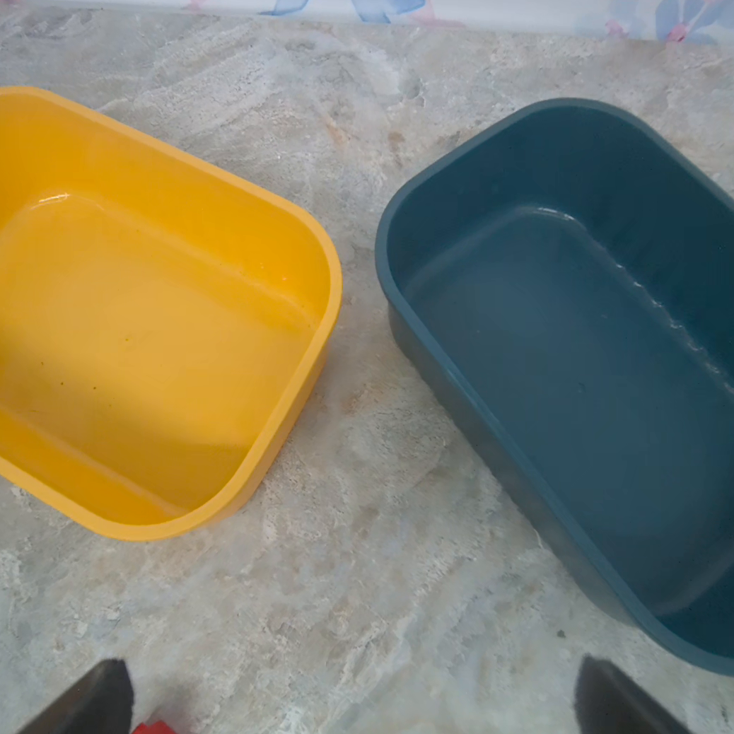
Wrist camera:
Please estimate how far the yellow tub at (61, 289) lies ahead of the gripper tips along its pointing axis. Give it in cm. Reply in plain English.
The axial distance from the jaws to the yellow tub at (61, 289) is 23.2 cm.
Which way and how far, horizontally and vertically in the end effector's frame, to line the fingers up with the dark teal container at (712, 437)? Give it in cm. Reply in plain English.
To line the gripper up with the dark teal container at (712, 437) in its own frame, it should move 19.6 cm right and 3.9 cm down.
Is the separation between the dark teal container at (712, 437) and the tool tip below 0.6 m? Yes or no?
Yes
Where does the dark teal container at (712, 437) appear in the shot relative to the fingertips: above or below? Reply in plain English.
The dark teal container at (712, 437) appears above the fingertips in the shot.
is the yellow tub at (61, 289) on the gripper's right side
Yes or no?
No
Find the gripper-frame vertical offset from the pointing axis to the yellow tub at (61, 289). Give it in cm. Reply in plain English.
The up/down move of the end effector in its own frame that lines it up with the yellow tub at (61, 289) is 2.1 cm up.
